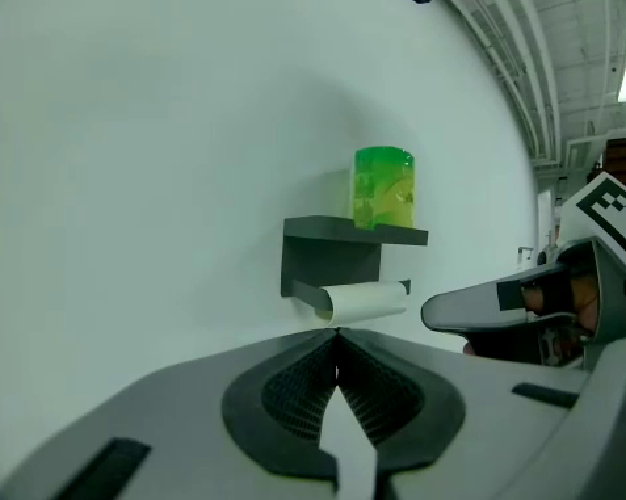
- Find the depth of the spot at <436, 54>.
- 37.7cm
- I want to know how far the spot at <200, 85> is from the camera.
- 17.2cm
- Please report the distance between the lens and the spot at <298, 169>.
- 24.2cm
